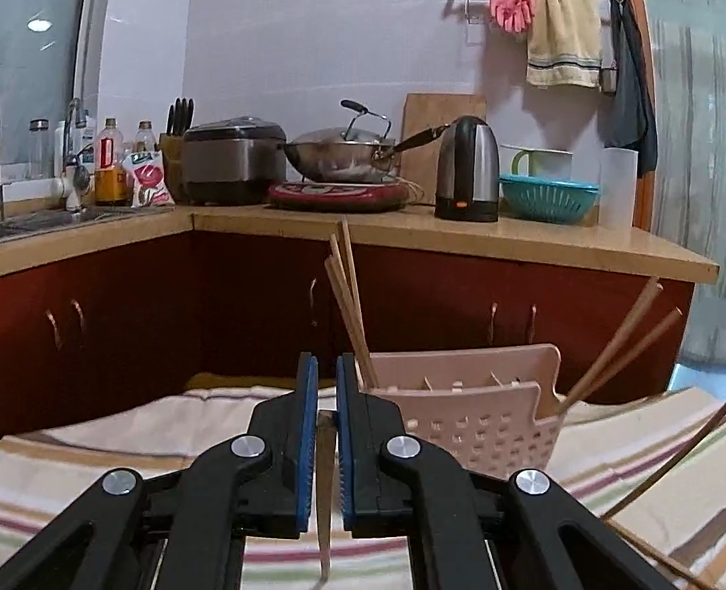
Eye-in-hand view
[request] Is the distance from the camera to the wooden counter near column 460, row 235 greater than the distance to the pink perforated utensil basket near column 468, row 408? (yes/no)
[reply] yes
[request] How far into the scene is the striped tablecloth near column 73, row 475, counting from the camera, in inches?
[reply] approx. 12.3 inches
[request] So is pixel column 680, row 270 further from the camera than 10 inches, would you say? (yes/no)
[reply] yes
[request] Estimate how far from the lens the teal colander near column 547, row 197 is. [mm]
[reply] approx. 900 millimeters
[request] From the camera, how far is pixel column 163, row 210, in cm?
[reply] approx. 90.4 centimeters
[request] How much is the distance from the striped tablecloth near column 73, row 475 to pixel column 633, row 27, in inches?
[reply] approx. 61.0 inches
